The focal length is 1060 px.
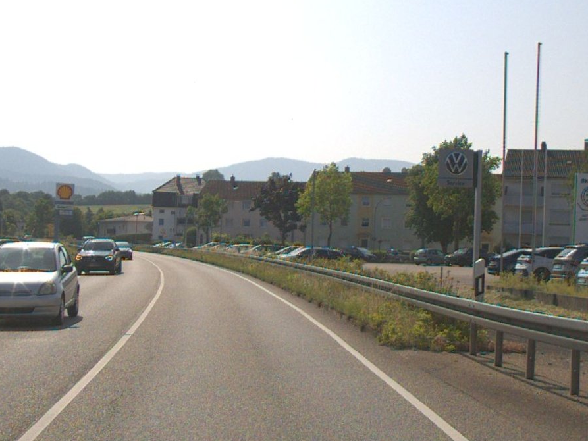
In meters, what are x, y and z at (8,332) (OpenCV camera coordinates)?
(-5.12, 1.91, 18.88)

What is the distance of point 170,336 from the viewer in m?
18.2

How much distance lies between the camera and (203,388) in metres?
11.5

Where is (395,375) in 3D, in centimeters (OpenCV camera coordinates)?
(122, 179, 1285)

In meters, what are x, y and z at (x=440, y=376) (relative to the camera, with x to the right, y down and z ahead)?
(1.77, 1.80, 12.91)

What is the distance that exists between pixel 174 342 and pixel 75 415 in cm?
738

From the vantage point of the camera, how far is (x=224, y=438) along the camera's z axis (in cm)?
848

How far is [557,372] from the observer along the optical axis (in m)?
14.1

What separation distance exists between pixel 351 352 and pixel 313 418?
20.3 feet

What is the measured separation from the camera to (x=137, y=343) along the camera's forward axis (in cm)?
1669

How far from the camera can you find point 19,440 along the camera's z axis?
8.33 m

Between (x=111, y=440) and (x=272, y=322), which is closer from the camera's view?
(x=111, y=440)

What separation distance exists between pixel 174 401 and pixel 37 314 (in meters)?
10.4

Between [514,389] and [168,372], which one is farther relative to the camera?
[168,372]

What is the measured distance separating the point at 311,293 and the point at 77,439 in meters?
20.2

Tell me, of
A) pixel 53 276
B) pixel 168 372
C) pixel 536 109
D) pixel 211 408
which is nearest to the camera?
pixel 211 408

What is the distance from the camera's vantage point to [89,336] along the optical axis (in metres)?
18.0

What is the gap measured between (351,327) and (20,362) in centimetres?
774

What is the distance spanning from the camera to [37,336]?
18.0 metres

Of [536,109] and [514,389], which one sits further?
[536,109]

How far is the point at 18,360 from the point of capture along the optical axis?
14.3 metres

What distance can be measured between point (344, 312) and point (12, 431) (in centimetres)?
1381

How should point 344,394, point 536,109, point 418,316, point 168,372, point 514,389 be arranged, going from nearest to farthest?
point 344,394, point 514,389, point 168,372, point 418,316, point 536,109
